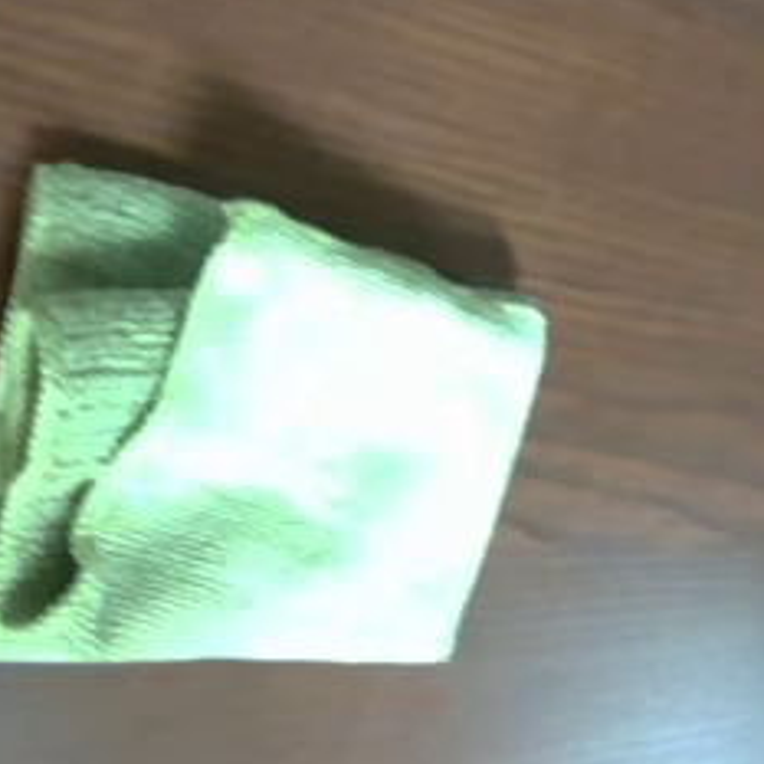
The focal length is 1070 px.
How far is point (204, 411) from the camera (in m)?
0.244
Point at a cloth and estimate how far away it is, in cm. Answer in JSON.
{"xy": [260, 395], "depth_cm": 25.2}
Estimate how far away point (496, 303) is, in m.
0.297
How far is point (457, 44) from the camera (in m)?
0.319
